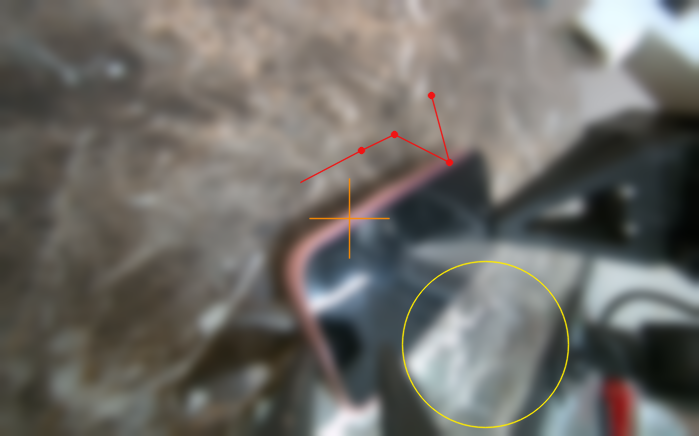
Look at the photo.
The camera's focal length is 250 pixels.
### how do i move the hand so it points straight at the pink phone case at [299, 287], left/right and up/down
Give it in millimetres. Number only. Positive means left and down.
16, -28

